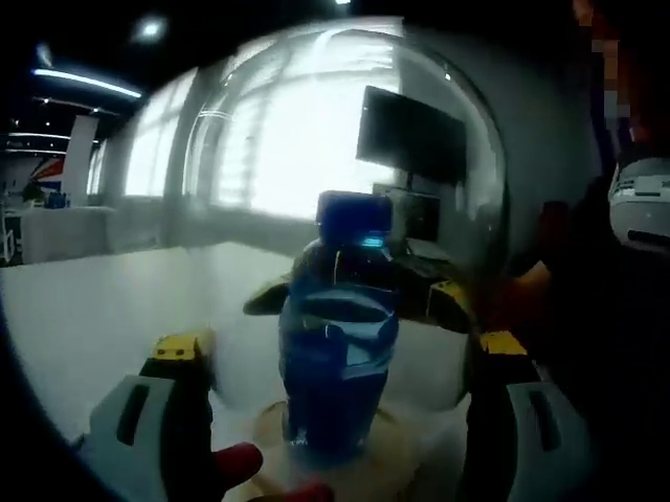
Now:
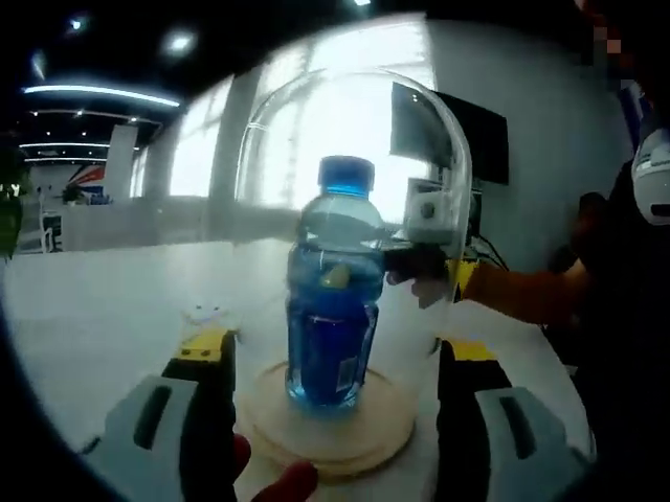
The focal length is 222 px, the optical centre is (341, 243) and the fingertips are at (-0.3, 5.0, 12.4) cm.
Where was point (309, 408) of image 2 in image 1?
[312, 458]
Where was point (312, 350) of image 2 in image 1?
[320, 410]
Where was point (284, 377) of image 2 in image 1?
[281, 419]
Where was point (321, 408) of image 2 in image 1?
[326, 456]
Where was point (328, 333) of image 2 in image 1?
[338, 392]
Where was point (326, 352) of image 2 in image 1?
[336, 412]
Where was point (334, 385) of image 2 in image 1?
[344, 441]
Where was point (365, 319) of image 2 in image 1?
[382, 376]
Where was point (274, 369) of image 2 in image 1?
[272, 408]
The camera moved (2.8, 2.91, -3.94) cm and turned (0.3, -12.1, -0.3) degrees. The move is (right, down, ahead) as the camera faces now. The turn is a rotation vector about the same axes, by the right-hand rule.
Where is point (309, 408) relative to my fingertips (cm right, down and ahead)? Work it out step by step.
Match in image 1: (312, 458)
Lens distortion: too large to triangulate
Estimated depth ≈ 16.0 cm
Right of the camera ≈ -2.9 cm
Down from the camera ≈ 15.1 cm
From the fingertips = (right, down, depth) − fingertips = (-2.9, 15.1, 16.0) − (-0.3, 5.0, 12.4) = (-2.6, 10.1, 3.6) cm
Between the fingers? no
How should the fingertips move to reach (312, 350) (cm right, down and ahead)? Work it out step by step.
Match in image 1: (320, 410)
Lens distortion: too large to triangulate
Estimated depth ≈ 13.8 cm
Right of the camera ≈ -2.0 cm
Down from the camera ≈ 7.3 cm
From the fingertips = (right, down, depth) − fingertips = (-2.0, 7.3, 13.8) − (-0.3, 5.0, 12.4) = (-1.7, 2.3, 1.4) cm
Between the fingers? no
